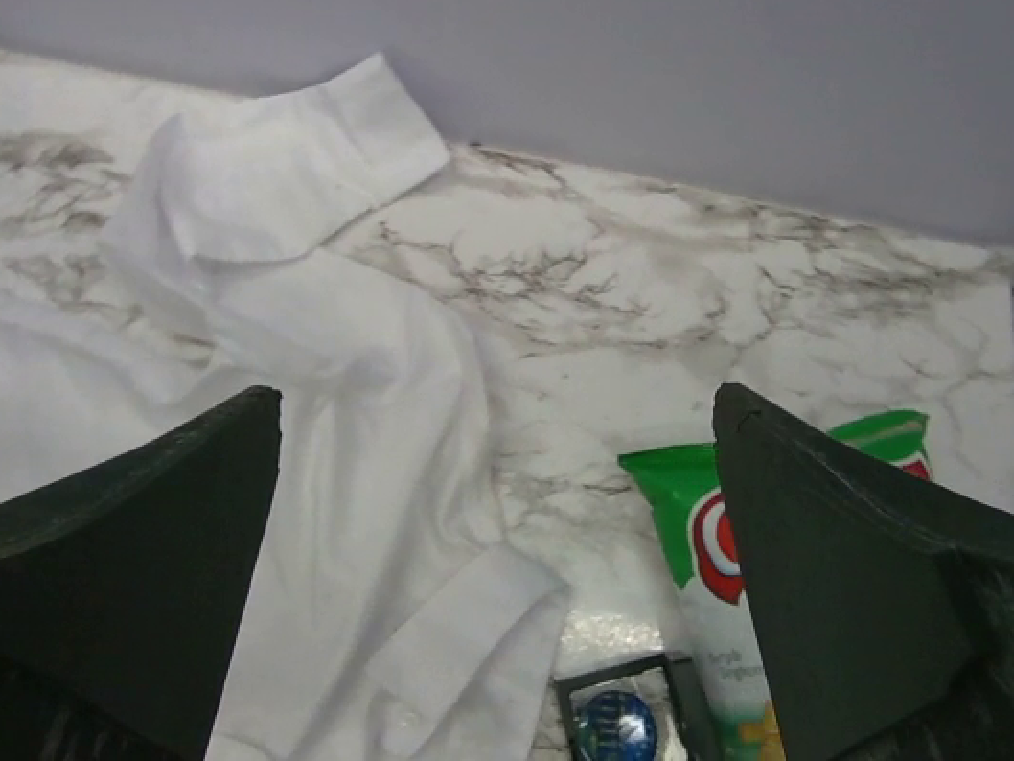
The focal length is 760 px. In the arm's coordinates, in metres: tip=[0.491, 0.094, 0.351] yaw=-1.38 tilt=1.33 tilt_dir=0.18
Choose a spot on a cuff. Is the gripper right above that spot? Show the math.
Cuff: pixel (462, 656)
Spot straight below the gripper: (485, 581)
Offset right in the image ≈ -0.012 m
Offset up in the image ≈ -0.039 m
Image right, in the arm's axes = (cos(yaw), sin(yaw)) = (cos(-1.38), sin(-1.38)) = (0.190, -0.982)
Image up, in the arm's axes = (-sin(yaw), cos(yaw)) = (0.982, 0.190)
Move = offset right × image right + offset up × image up = -0.012 × (0.190, -0.982) + (-0.039) × (0.982, 0.190) = (-0.041, 0.004) m
Goal = tip + move = (0.491, 0.094) + (-0.041, 0.004) = (0.450, 0.098) m
Length of the move = √((-0.041)² + 0.004²) = 0.041 m
Lined up (within 0.02 m)? 0.041 ≥ 0.02, so no
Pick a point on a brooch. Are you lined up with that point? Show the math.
Brooch: pixel (620, 725)
Spot straight below the gripper: (485, 581)
Offset right in the image ≈ 0.075 m
Offset up in the image ≈ -0.075 m
Image right, in the arm's axes = (cos(yaw), sin(yaw)) = (cos(-1.38), sin(-1.38)) = (0.190, -0.982)
Image up, in the arm's axes = (-sin(yaw), cos(yaw)) = (0.982, 0.190)
Move = offset right × image right + offset up × image up = 0.075 × (0.190, -0.982) + (-0.075) × (0.982, 0.190) = (-0.059, -0.088) m
Goal = tip + move = (0.491, 0.094) + (-0.059, -0.088) = (0.432, 0.006) m
Length of the move = √((-0.059)² + (-0.088)²) = 0.106 m
Lined up (within 0.02 m)? 0.106 ≥ 0.02, so no
